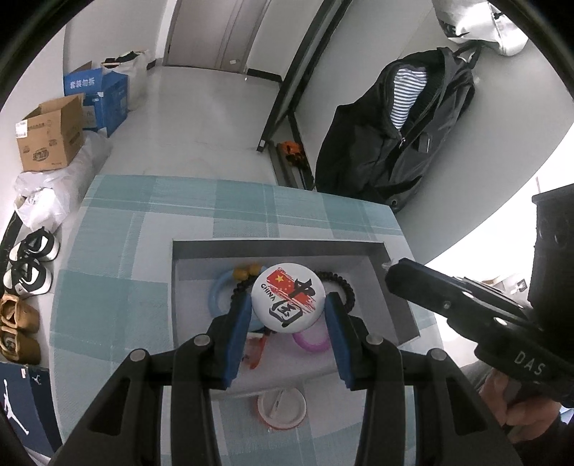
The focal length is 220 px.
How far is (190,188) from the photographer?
0.746 ft

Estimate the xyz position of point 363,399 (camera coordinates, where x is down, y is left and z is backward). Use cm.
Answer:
(14.9, -7.4, -16.4)

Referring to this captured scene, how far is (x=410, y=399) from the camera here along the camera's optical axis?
0.17 metres

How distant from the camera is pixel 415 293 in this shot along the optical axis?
0.10m

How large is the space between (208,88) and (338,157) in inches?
58.14

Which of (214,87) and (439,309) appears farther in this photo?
(214,87)

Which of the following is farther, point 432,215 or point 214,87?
point 214,87

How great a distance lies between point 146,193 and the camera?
20.1 cm

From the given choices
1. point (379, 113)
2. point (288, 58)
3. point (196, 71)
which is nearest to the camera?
point (379, 113)

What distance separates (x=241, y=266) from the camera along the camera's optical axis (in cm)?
17.2

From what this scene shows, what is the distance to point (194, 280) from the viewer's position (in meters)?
0.17

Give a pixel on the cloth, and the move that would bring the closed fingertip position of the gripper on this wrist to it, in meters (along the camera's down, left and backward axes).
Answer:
(151, 222), offset (-0.056, 0.133, -0.057)

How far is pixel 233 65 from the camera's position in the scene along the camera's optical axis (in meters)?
1.57

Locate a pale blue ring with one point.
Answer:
[215, 292]

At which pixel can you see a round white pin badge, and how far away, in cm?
(288, 302), 12.0 cm

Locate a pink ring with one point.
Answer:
(311, 341)

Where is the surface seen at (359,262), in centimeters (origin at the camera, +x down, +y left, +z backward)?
(1.9, -7.4, -21.7)

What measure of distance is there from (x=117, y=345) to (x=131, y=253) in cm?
8.3

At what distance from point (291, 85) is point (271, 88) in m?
1.19

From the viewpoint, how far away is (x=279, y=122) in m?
1.13

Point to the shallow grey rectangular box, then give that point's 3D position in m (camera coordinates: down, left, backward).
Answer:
[398,308], at (0.057, -0.100, -0.174)

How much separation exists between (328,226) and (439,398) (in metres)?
0.24
